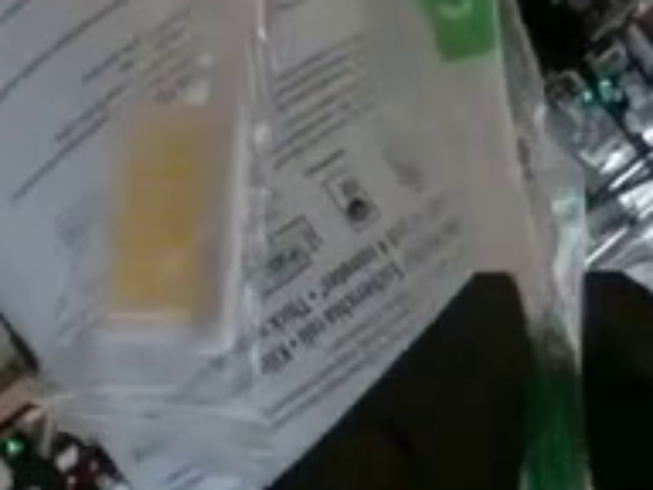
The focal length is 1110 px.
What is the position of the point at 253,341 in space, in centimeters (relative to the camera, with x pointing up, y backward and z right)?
(-1.7, -20.1, -1.2)

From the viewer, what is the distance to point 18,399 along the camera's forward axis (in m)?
2.395

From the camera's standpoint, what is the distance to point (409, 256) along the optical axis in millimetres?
203

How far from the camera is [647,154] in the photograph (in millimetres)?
4980

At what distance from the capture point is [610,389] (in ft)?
0.292

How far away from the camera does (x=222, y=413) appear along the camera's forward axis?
207 millimetres

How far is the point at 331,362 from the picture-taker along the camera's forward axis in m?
0.200

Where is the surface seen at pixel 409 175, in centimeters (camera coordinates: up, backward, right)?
(1.3, -20.9, 1.6)

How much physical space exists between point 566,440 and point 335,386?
0.105 m

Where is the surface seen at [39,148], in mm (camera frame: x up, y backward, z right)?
(18, -207, -52)

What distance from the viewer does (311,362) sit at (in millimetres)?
200

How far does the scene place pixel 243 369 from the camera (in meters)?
0.202

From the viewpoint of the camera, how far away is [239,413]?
20.5 cm
